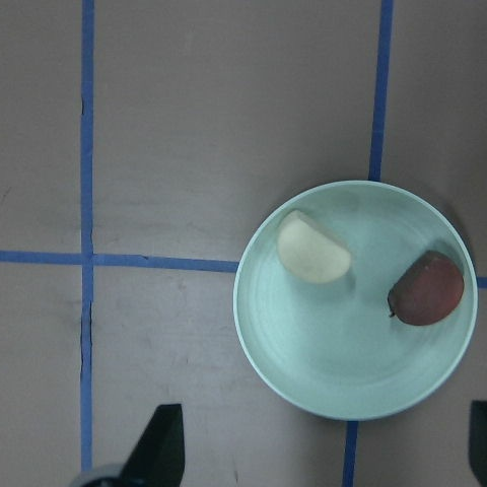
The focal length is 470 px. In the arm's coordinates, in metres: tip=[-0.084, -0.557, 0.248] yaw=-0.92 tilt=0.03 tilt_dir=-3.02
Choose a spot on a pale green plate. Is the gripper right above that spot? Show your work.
Pale green plate: at (323, 344)
Going straight down, the gripper lands at: (306, 283)
Offset right in the picture ≈ 0.015 m
Offset up in the picture ≈ -0.063 m
Picture right, in the arm's axes = (cos(yaw), sin(yaw)) = (cos(-0.92), sin(-0.92)) = (0.606, -0.796)
Picture up, in the arm's axes = (-sin(yaw), cos(yaw)) = (0.796, 0.606)
Move = offset right * picture right + offset up * picture up = 0.015 * (0.606, -0.796) + (-0.063) * (0.796, 0.606) = (-0.041, -0.050) m
New position = tip + move = (-0.084, -0.557) + (-0.041, -0.050) = (-0.125, -0.607) m
Distance to move = sqrt((-0.041)^2 + (-0.050)^2) = 0.065 m
Lined up (within 0.02 m)? 0.065 >= 0.02, so no
